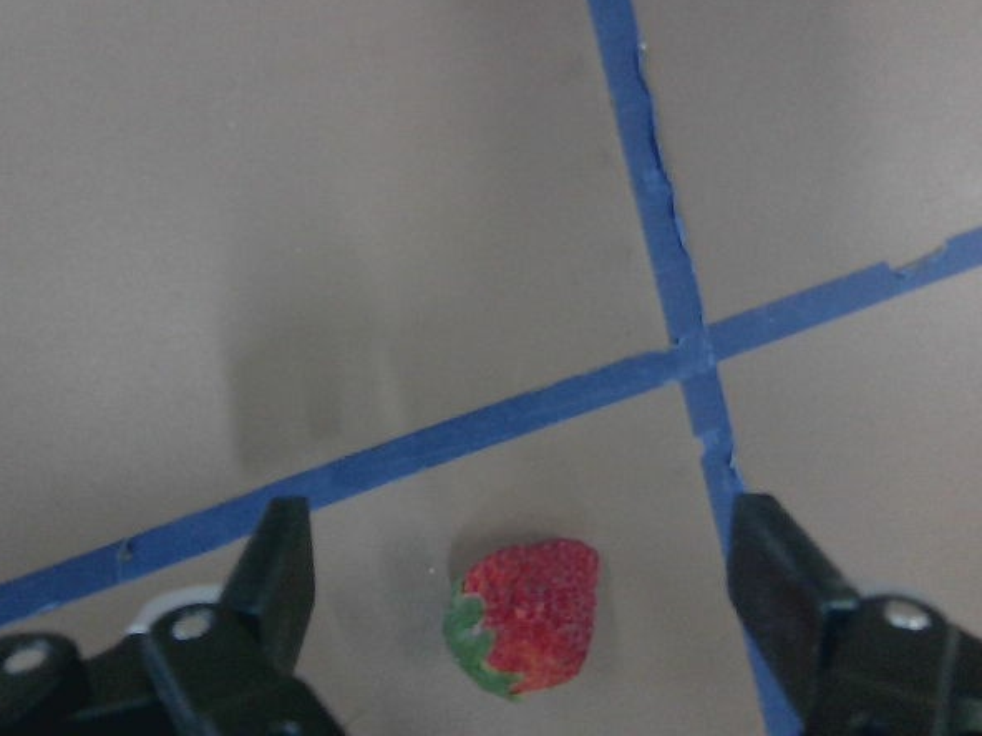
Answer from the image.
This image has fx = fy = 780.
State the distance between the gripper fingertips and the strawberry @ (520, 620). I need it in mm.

It's 22 mm.

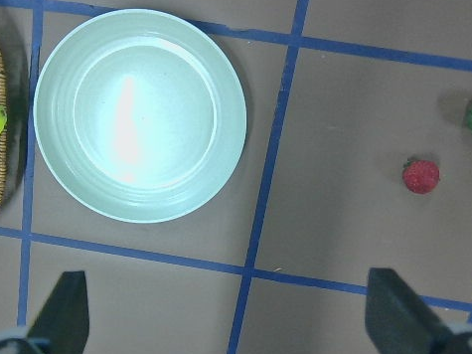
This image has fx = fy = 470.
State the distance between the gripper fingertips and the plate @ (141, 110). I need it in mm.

It's 304 mm.

